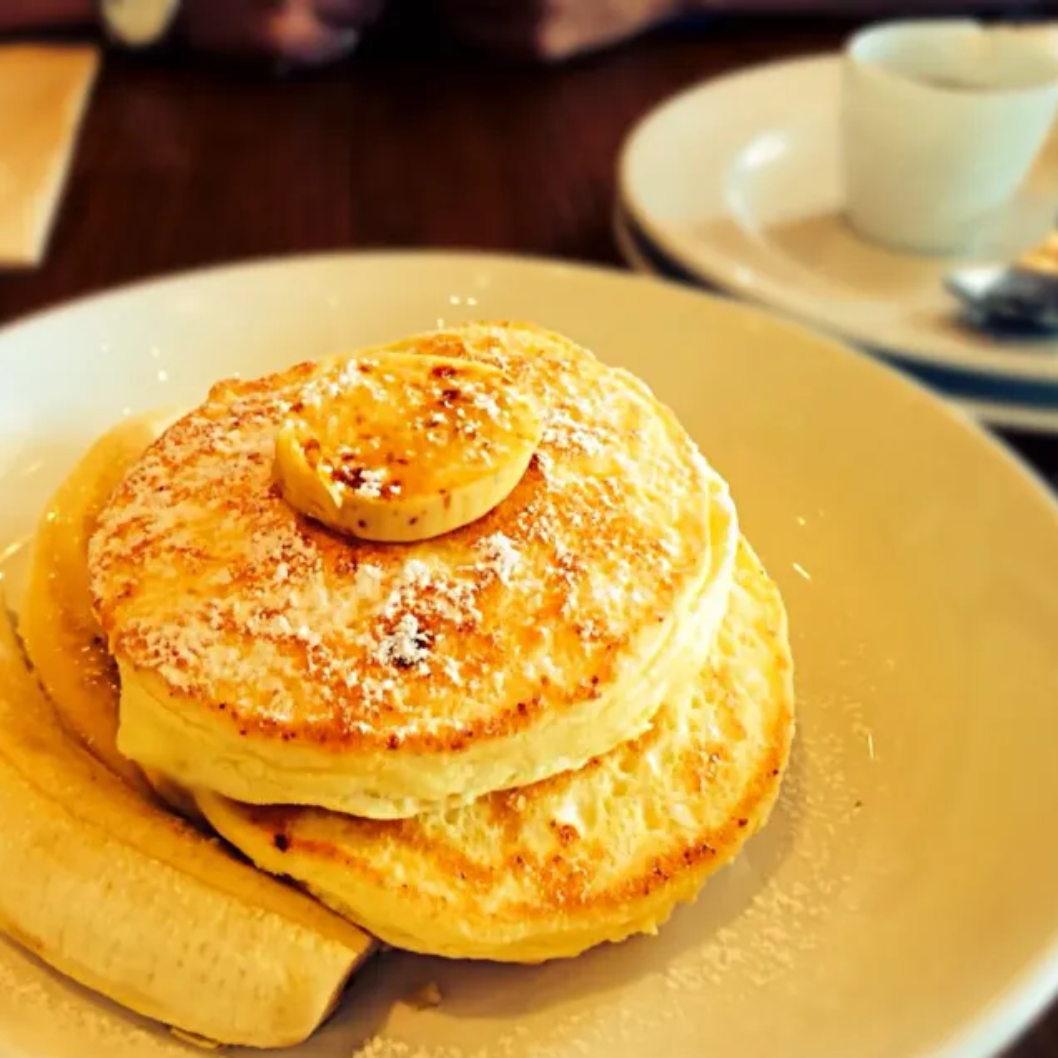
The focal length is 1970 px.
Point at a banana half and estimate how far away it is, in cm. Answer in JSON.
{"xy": [92, 849], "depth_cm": 35.0}
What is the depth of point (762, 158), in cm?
61.9
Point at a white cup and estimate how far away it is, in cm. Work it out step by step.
Position in the image: (940, 128)
Endpoints: (867, 238), (1005, 30)
Size in the image = sqrt((1005 - 867)^2 + (238 - 30)^2) = 250 px
Physical size: about 7.2 cm
Distance from the camera = focal length * physical size / size in the image = 1970 * 7.2 / 250 = 56.7 cm
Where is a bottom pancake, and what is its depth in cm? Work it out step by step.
Position in the image: (566, 822)
Endpoints: (331, 907), (791, 727)
Size in the image = sqrt((791 - 331)^2 + (907 - 727)^2) = 494 px
Physical size: about 8.7 cm
Distance from the camera = focal length * physical size / size in the image = 1970 * 8.7 / 494 = 34.7 cm
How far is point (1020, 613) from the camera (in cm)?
37.9
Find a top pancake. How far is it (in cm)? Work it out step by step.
Position in the image: (411, 619)
Endpoints: (112, 649), (736, 539)
Size in the image = sqrt((736 - 112)^2 + (649 - 539)^2) = 634 px
Physical size: about 11.2 cm
Distance from the camera = focal length * physical size / size in the image = 1970 * 11.2 / 634 = 34.8 cm
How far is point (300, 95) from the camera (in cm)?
72.5
